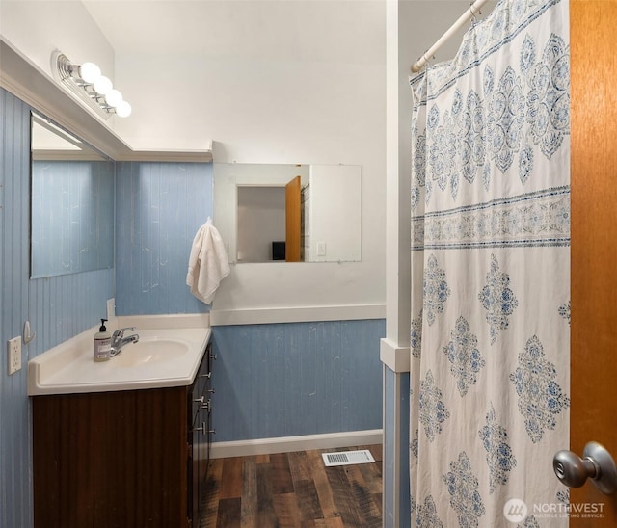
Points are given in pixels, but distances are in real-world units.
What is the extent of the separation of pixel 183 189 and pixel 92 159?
54cm

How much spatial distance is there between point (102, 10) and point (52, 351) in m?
1.76

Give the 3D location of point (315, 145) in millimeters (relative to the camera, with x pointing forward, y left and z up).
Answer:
(2438, -50, 829)

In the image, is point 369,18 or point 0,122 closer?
point 0,122

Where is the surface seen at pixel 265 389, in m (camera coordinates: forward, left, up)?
(2.40, 0.29, -0.86)

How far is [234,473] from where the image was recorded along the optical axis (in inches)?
85.6

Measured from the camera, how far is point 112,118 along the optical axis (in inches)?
86.3

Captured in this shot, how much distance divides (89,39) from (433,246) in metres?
2.07

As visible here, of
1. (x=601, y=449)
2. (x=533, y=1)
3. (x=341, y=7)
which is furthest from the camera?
(x=341, y=7)

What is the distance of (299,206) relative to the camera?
2.42 meters

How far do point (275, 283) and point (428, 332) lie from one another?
141 cm

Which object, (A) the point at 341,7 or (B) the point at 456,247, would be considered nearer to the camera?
(B) the point at 456,247

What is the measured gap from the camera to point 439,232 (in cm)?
115

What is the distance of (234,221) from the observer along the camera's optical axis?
7.72ft

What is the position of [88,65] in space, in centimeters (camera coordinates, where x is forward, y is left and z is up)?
(157, 99, 90)

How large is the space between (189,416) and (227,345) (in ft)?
3.04

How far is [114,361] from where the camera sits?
5.78 feet

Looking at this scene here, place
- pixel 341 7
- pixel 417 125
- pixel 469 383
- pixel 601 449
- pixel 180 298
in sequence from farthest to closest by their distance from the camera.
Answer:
pixel 180 298 > pixel 341 7 > pixel 417 125 > pixel 469 383 > pixel 601 449

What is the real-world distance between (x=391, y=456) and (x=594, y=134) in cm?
135

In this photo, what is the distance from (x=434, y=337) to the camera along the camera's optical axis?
3.75 ft

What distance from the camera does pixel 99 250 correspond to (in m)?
1.98

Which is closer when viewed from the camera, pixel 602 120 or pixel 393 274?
pixel 602 120

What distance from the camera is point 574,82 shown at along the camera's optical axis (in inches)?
22.6
